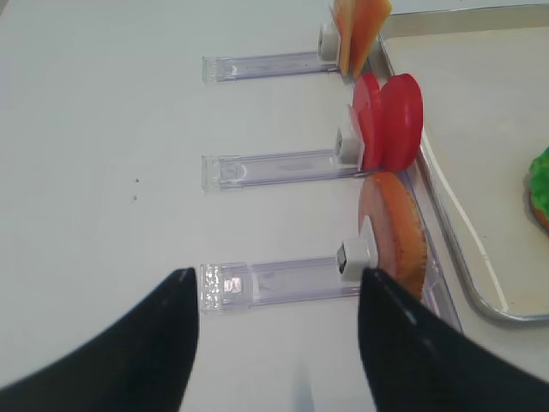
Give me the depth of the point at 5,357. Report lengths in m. ~0.307 metres
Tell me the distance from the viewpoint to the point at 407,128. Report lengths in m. ~0.330 metres
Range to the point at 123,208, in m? ~0.379 metres
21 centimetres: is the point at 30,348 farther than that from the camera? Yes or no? yes
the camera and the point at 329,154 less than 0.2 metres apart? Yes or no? no
